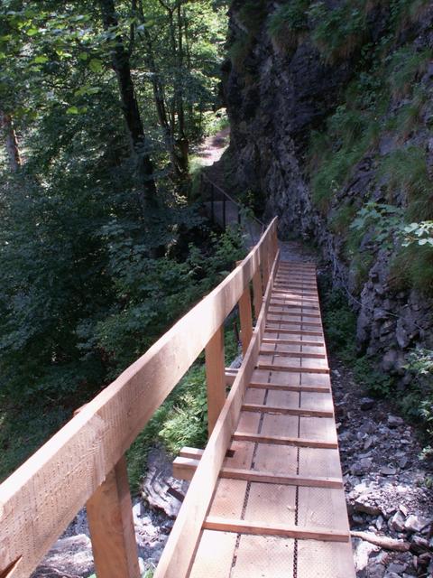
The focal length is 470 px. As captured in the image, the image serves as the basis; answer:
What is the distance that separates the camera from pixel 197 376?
7516mm

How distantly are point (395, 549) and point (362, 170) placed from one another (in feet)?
23.8

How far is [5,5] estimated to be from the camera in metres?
5.61

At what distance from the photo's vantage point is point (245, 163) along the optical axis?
1894 cm

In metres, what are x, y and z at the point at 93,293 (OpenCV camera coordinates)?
(-3.29, 0.11, 12.52)

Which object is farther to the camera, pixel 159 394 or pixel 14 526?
pixel 159 394

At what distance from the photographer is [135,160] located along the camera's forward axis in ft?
42.9

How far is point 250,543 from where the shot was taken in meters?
2.27

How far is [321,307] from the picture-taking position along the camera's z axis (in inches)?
340

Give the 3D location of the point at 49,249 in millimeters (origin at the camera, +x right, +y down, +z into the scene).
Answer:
(-4059, -952, 11367)

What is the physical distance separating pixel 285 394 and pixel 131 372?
9.33 ft

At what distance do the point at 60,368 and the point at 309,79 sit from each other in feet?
35.5

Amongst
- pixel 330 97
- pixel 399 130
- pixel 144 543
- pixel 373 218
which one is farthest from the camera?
pixel 330 97

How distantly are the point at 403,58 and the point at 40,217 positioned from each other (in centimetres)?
893

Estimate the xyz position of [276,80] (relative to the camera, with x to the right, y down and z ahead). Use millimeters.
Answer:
(2034, -7051, 15891)

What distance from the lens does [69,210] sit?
1185cm

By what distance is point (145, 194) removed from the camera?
13.3 metres

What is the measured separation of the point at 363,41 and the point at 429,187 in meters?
8.11

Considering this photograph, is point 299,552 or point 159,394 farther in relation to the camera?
point 299,552

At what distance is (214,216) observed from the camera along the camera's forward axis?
18.2 meters

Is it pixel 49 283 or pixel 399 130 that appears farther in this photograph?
pixel 49 283

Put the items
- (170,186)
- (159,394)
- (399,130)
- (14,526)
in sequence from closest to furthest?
(14,526)
(159,394)
(399,130)
(170,186)

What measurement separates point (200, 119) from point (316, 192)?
16.7 meters
